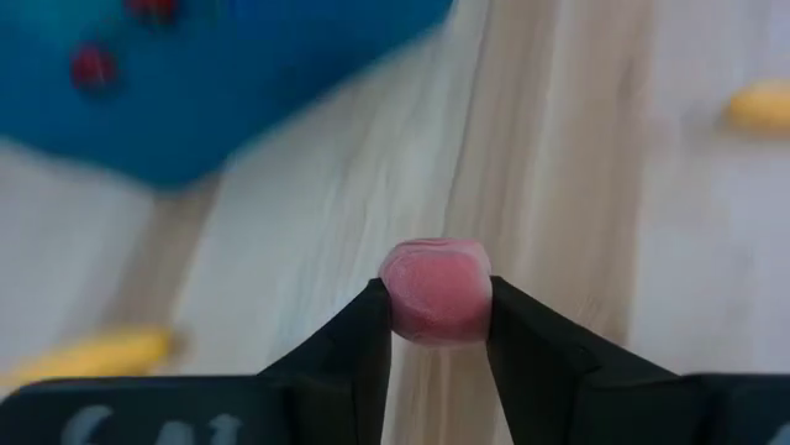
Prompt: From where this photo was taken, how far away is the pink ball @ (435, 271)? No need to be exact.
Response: 0.10 metres.

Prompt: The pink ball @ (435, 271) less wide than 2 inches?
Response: Yes.

